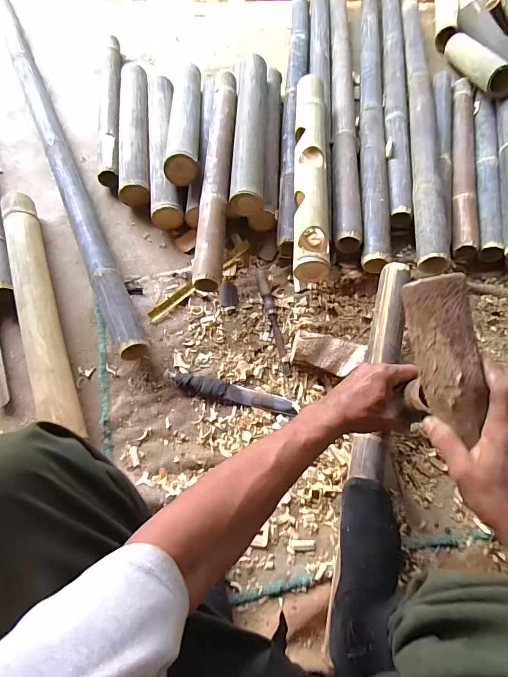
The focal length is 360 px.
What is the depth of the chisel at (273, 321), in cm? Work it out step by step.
Opposite edges: (258, 268), (289, 376)
Real size ≈ 24.1 cm
Apparent size = sqrt((289 - 258)^2 + (376 - 268)^2) = 112 px
Distance from the camera = focal length * real size / apparent size = 360 * 24.1 / 112 = 77.5 cm
